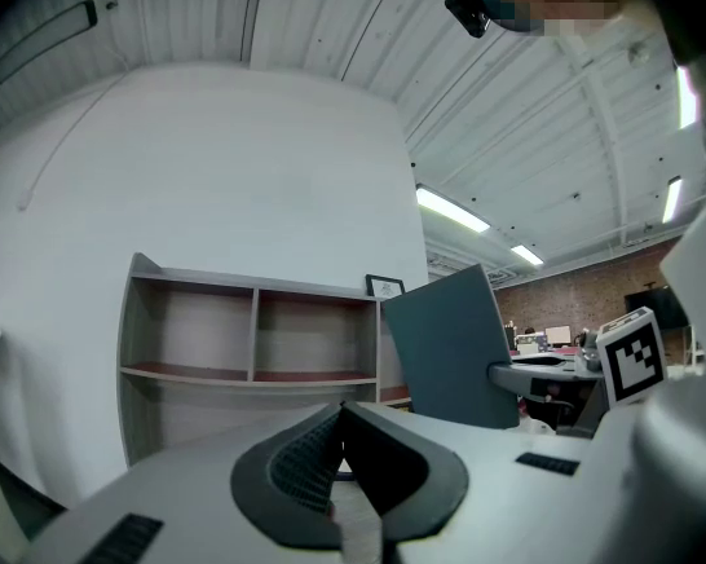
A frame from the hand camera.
[INFO] the book at column 455, row 349 depth from viewpoint: 23.7 centimeters.
[INFO] measured depth of pixel column 250, row 175: 60.5 centimeters.
[INFO] spatial distance pixel column 203, row 373 to the book at column 455, row 349: 50.7 centimeters.
